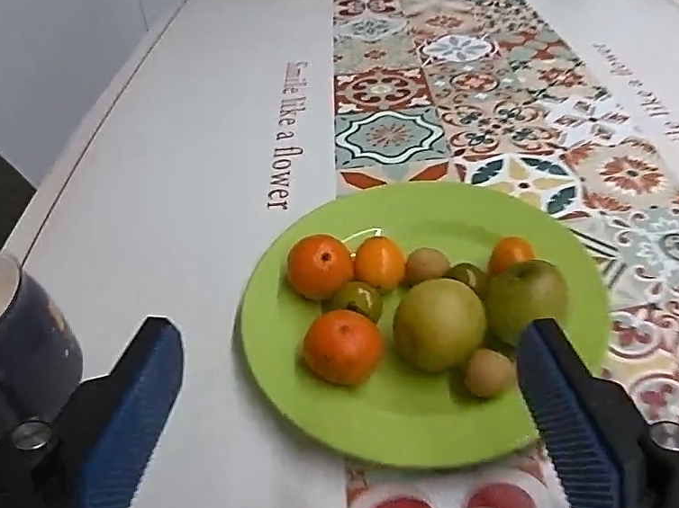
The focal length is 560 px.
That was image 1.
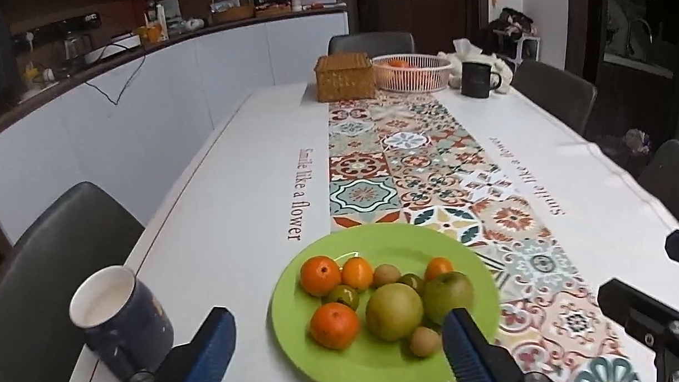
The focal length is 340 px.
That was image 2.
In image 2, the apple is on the right.
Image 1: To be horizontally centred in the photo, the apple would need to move left.
